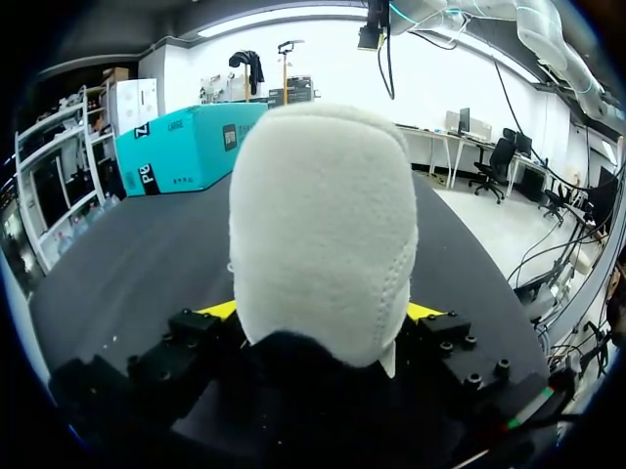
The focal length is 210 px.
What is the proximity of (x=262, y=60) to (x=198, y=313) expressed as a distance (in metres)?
3.215

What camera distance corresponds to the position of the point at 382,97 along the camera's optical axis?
243.1 cm

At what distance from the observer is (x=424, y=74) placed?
2.140 meters

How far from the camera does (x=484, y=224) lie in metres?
1.650

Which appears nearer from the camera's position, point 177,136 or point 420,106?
point 177,136

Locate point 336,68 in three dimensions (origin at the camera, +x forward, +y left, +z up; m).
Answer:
(2.249, -0.237, 2.233)

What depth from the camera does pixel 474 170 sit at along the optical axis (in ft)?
9.073

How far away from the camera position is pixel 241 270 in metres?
0.061

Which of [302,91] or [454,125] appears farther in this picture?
[454,125]

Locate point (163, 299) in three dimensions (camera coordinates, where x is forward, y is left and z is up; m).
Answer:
(0.128, 0.131, -0.060)

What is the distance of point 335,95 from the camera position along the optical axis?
2469 millimetres

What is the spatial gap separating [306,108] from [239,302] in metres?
0.066

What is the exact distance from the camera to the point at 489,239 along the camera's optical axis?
1.419 m

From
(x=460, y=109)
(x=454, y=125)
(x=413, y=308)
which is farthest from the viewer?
(x=454, y=125)

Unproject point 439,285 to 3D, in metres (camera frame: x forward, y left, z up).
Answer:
(0.147, -0.100, -0.049)

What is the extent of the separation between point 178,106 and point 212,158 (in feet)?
11.449

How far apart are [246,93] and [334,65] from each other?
4.152 ft

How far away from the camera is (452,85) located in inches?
84.33

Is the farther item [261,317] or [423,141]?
[423,141]

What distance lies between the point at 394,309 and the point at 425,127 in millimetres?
3351

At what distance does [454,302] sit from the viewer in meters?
0.130

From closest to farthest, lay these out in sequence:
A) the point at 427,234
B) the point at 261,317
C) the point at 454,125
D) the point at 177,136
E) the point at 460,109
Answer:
the point at 261,317 < the point at 427,234 < the point at 177,136 < the point at 460,109 < the point at 454,125

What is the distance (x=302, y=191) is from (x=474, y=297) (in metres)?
0.171
